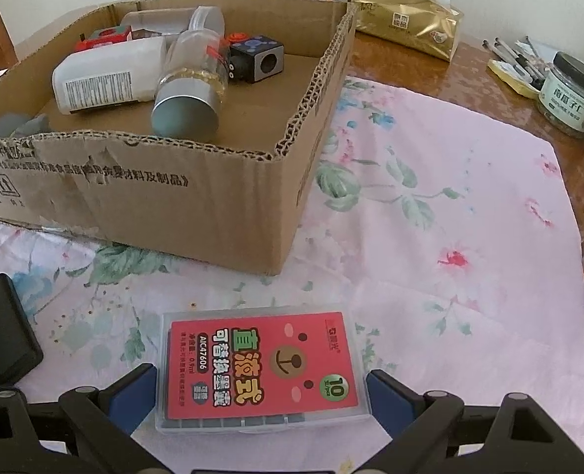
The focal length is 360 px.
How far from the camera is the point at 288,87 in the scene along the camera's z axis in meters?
0.27

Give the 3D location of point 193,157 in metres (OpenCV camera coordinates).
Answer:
(-0.033, -0.028, 0.122)

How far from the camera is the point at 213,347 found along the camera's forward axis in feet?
0.44

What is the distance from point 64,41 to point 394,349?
35.7 cm

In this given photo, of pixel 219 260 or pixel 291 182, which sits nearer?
pixel 291 182

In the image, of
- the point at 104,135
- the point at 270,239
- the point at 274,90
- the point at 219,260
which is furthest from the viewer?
the point at 274,90

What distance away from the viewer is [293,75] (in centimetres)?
28.8

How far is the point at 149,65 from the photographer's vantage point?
0.22 metres

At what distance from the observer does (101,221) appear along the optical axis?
169mm

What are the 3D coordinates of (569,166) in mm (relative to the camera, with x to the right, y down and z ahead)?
(269, -78, 278)

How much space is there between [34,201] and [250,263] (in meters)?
0.13

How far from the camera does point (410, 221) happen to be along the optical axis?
21.1 cm

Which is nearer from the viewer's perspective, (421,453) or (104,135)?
(421,453)

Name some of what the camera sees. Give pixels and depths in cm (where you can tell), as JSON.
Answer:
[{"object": "pink floral cloth", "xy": [448, 223], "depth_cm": 21.2}, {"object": "wooden worktop", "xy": [464, 70], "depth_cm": 37.0}, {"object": "red-labelled clear plastic case", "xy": [263, 374]}]

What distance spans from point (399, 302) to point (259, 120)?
147mm

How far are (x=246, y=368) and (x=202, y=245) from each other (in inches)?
2.50

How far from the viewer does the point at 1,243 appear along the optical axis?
188 mm

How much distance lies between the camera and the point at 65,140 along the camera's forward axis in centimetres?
12.6
